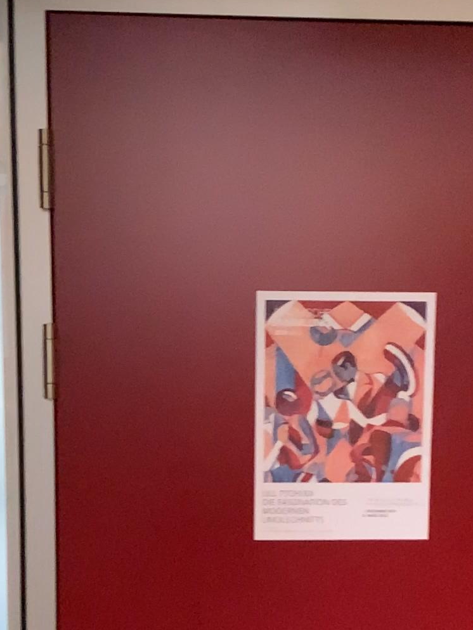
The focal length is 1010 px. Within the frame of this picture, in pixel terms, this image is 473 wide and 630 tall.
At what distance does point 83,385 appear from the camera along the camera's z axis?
1.66 metres

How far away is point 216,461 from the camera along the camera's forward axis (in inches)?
65.7

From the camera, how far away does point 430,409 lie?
66.1 inches

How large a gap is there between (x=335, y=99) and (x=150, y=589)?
33.8 inches

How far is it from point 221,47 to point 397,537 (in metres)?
0.85

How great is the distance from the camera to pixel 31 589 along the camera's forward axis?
167 cm

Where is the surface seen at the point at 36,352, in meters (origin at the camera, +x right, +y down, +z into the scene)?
(-0.32, 0.06, 1.65)

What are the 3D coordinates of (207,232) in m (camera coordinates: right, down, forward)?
(-0.05, -0.13, 1.65)

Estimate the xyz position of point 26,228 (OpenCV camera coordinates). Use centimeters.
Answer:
(-33, -14, 165)

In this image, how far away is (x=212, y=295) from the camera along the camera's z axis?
1658mm

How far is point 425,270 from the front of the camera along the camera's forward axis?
1670 mm

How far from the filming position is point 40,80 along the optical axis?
164cm

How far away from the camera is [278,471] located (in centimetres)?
167

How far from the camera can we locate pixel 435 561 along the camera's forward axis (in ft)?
5.53
